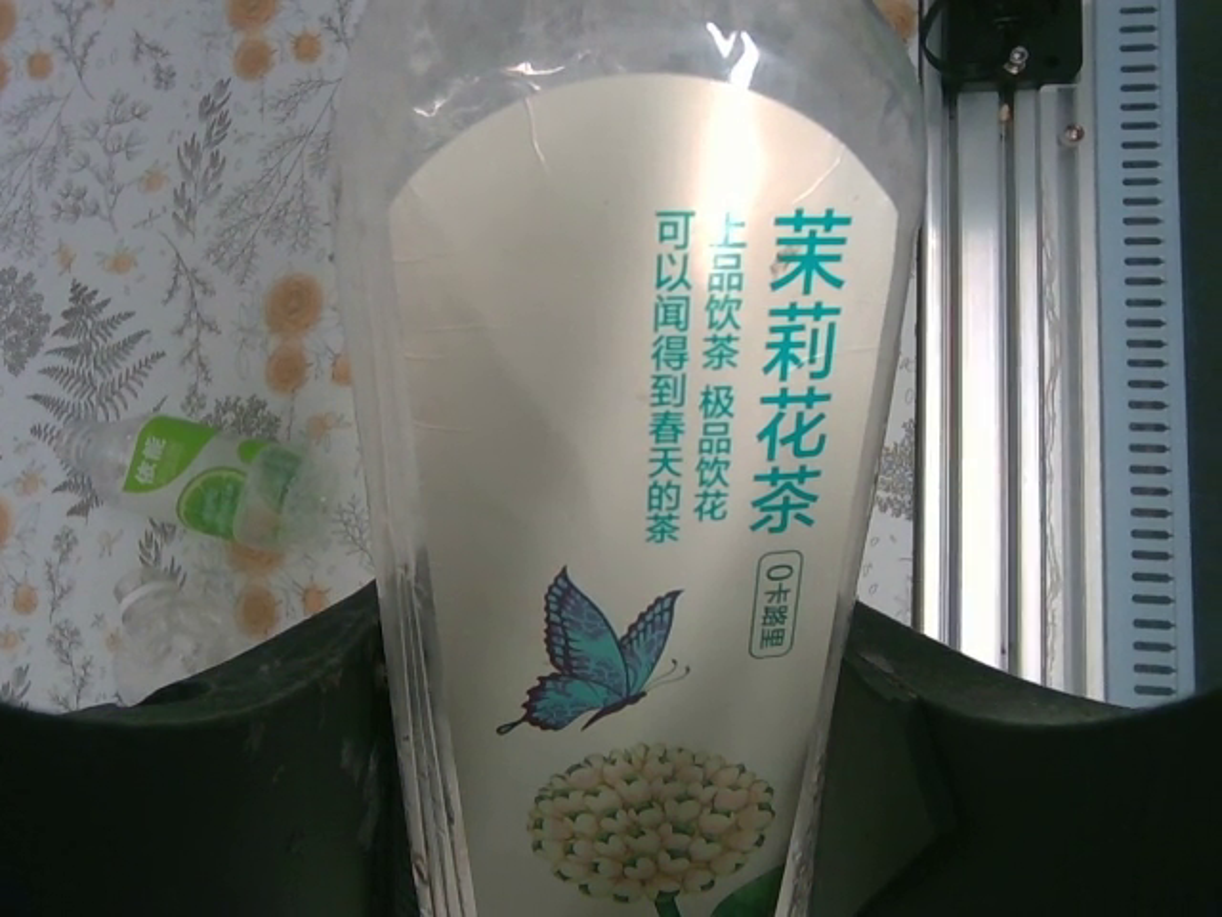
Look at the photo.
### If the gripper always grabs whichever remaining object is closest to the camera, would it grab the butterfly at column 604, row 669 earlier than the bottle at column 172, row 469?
Yes

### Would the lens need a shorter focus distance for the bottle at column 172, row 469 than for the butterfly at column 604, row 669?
No

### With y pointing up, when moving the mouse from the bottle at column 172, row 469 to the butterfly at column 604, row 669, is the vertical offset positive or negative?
Negative

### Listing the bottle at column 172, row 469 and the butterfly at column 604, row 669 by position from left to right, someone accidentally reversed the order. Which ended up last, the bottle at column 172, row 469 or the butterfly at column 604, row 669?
The bottle

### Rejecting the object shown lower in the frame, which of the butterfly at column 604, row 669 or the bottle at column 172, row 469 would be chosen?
The bottle

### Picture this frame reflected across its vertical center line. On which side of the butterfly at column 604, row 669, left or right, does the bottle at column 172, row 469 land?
Right

